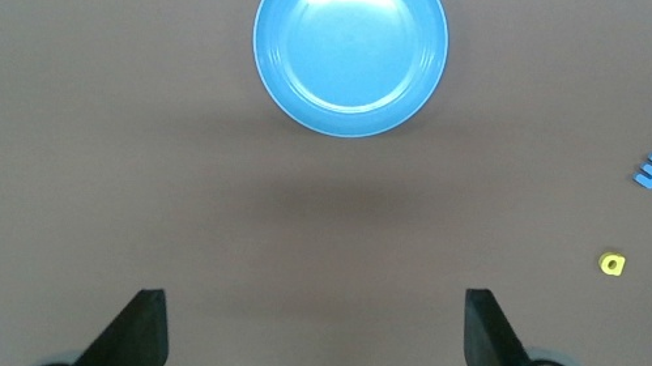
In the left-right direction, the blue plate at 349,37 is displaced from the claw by 1.0 centimeters to the right.
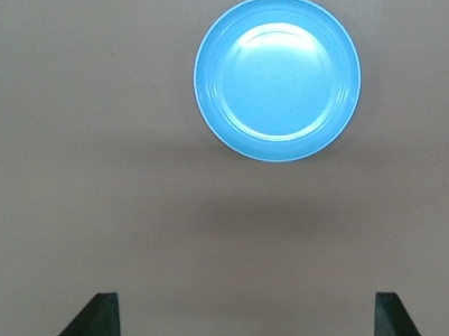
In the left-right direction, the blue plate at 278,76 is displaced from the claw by 1.3 centimeters to the right.
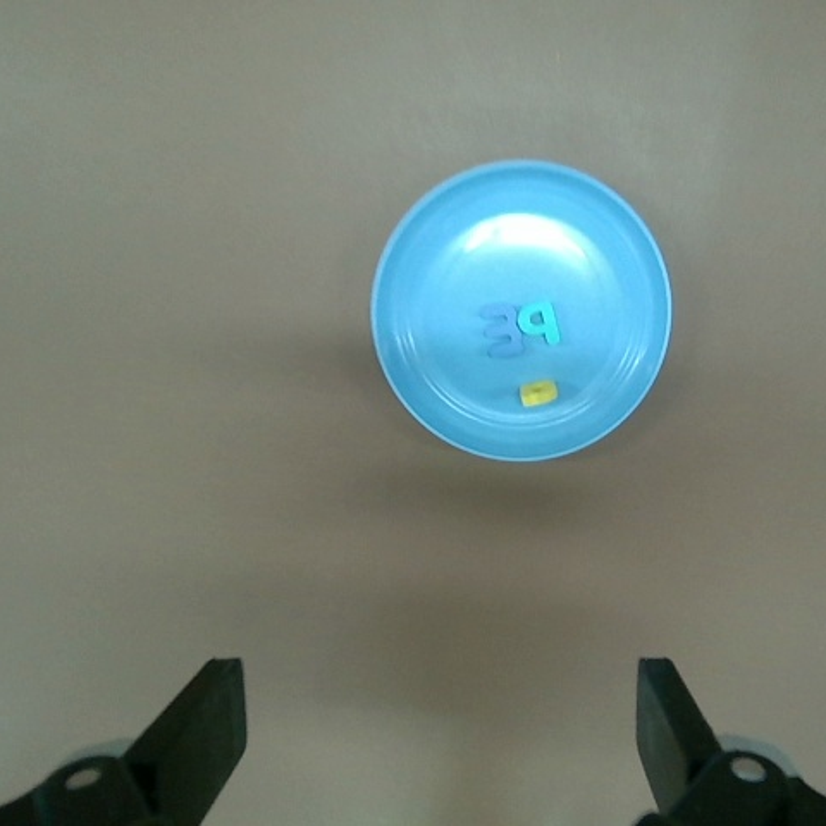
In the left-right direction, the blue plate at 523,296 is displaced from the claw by 3.6 centimeters to the right.
